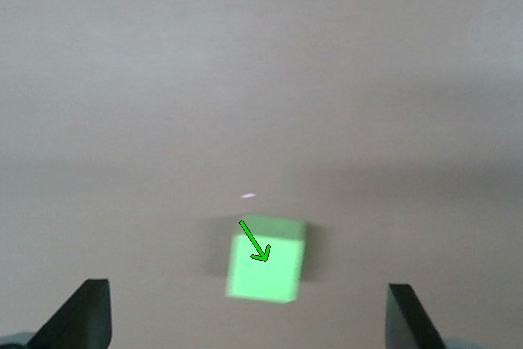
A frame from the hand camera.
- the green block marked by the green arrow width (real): 6.6 centimeters
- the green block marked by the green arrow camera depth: 42.4 centimeters
